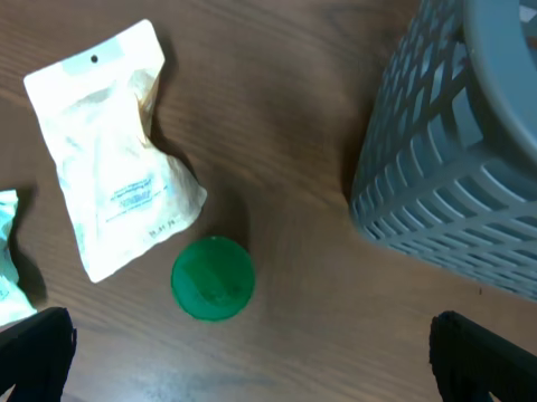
Taking the point where the gripper's fingers meet when closed as the origin, give the x, y, z location of the white pouch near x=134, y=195 in centimeters along the camera axes, x forward, y right, z up.
23.9, -10.7, 3.9

With x forward, y right, z up as the camera axes, give the position of the green plastic lid relative to the gripper's fingertips in centimeters.
18.5, -3.0, -2.3

